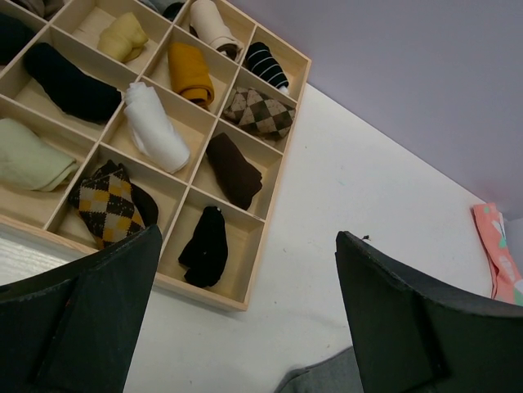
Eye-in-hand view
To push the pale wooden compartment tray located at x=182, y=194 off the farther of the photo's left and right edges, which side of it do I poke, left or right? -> left
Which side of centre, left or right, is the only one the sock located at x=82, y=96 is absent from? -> right
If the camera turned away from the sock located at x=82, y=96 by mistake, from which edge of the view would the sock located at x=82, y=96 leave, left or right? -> left
